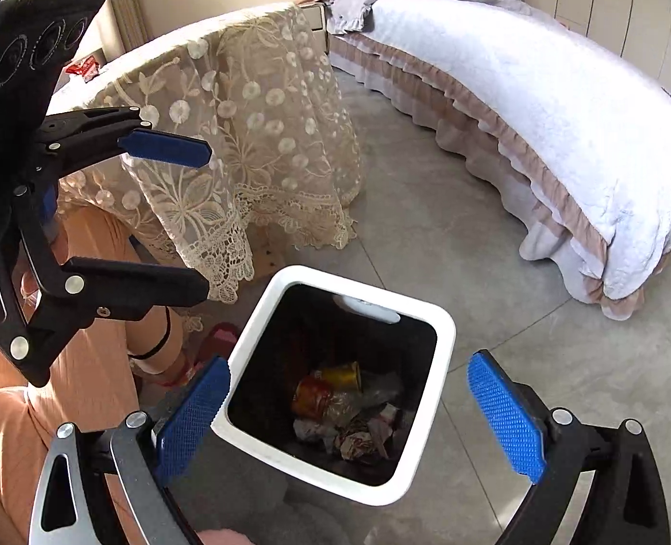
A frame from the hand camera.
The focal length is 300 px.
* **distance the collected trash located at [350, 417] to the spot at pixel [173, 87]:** 52.5 cm.
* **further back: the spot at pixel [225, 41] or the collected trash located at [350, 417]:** The collected trash located at [350, 417].
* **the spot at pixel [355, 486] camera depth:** 20.5 cm.
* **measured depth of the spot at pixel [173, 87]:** 20.8 cm.
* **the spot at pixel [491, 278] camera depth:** 62.0 cm.
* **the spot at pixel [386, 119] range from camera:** 103.8 cm.
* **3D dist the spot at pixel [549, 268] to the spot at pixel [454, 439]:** 48.2 cm.
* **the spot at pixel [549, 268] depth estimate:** 60.9 cm.
